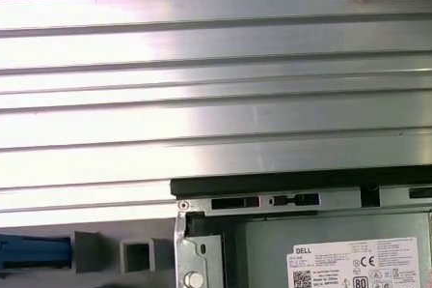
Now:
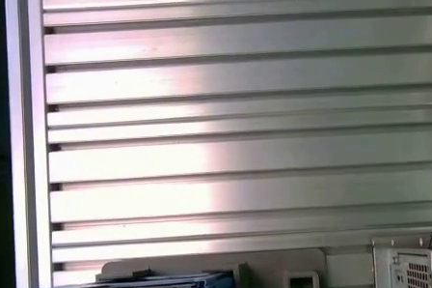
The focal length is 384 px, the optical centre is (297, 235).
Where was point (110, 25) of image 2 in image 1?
out of view
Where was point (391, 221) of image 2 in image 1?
hidden
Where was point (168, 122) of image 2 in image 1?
[25, 94]
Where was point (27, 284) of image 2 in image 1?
out of view
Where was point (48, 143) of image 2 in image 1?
out of view
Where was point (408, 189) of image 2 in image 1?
[263, 160]
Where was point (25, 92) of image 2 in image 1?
out of view
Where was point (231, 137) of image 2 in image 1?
[88, 109]
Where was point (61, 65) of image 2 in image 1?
out of view
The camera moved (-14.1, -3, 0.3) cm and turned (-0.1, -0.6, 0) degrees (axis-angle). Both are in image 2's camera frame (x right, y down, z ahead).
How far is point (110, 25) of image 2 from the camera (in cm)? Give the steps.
In image 1: out of view, so can't triangulate
Depth by eye ~ 38.3 cm
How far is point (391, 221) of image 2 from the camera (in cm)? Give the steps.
In image 1: hidden, so can't triangulate
Depth by eye ~ 37.9 cm
